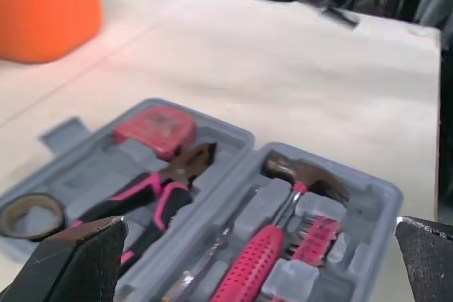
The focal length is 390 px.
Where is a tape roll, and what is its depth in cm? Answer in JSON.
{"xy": [30, 216], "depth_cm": 26.4}
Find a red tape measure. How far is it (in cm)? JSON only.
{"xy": [153, 128], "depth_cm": 33.6}
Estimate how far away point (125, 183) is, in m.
0.296
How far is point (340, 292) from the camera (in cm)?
25.0
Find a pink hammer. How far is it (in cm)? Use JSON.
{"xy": [247, 273], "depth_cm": 24.3}
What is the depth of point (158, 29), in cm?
54.6
